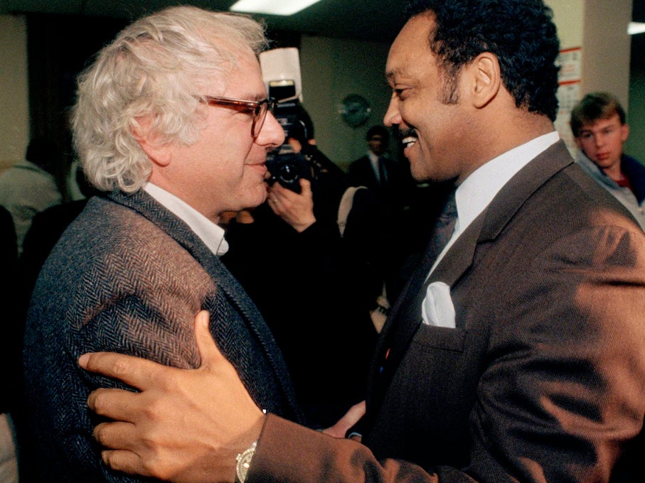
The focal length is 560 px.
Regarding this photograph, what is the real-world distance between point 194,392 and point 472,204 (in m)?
0.61

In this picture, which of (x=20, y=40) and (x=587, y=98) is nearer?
(x=587, y=98)

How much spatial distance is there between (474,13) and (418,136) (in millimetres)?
251

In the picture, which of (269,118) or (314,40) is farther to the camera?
(314,40)

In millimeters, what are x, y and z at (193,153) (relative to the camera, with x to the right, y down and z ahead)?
(-261, -180, 1127)

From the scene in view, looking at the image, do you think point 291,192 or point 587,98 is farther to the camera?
point 587,98

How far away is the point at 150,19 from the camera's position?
3.66 feet

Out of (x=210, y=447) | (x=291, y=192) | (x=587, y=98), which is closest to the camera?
(x=210, y=447)

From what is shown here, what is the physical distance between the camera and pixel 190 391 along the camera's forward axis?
73 centimetres

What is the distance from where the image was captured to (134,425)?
2.37 feet

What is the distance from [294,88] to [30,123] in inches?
214

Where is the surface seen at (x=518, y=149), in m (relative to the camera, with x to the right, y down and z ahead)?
(0.36, -0.17, 1.03)

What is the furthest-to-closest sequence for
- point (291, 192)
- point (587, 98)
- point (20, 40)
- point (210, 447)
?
point (20, 40), point (587, 98), point (291, 192), point (210, 447)

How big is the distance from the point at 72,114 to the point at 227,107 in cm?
49

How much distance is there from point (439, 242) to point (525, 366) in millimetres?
575

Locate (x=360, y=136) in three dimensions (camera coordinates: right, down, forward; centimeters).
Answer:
(54, -153, 809)

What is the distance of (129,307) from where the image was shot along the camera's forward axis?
2.59 ft

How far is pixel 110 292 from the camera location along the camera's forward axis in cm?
79

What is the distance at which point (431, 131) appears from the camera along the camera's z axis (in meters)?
1.10

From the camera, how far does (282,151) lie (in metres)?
2.06

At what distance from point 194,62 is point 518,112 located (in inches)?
24.8

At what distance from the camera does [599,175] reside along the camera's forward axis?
2920mm

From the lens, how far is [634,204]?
9.90 feet
